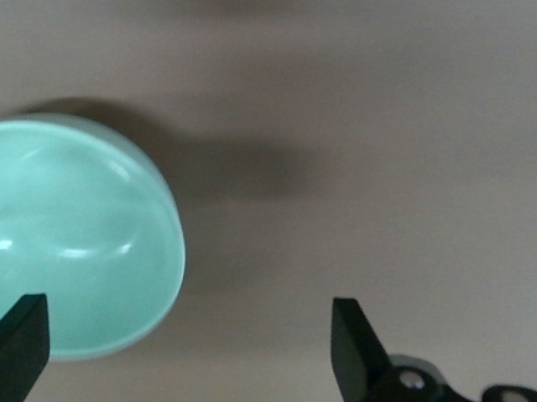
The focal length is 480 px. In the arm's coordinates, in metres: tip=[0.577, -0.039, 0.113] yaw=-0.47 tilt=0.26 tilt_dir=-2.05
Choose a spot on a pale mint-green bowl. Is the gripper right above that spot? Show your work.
Pale mint-green bowl: pixel (46, 204)
Where the gripper would land: (204, 167)
Gap right in the picture ≈ -0.088 m
Gap up in the picture ≈ -0.018 m
Picture right, in the arm's axes = (cos(yaw), sin(yaw)) = (cos(-0.47), sin(-0.47)) = (0.892, -0.453)
Picture up, in the arm's axes = (-sin(yaw), cos(yaw)) = (0.453, 0.892)
Move = gap right · picture right + gap up · picture up = -0.088 · (0.892, -0.453) + (-0.018) · (0.453, 0.892) = (-0.087, 0.024) m
Target = tip + move = (0.577, -0.039) + (-0.087, 0.024) = (0.490, -0.015) m
Distance to move = √((-0.087)² + 0.024²) = 0.090 m
Lined up (within 0.02 m)? 0.090 ≥ 0.02, so no
